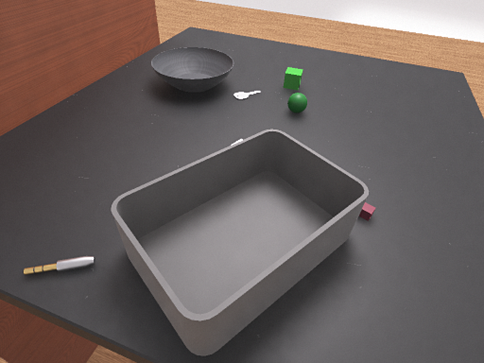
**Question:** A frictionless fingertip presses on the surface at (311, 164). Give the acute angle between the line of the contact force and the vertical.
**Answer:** about 90 degrees

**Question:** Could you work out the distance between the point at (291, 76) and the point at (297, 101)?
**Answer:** about 10.4 cm

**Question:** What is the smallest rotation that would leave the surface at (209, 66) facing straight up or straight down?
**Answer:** about 42 degrees

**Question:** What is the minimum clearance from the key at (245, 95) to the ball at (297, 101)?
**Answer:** about 7.4 cm

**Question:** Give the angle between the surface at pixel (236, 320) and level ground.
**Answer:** about 90 degrees

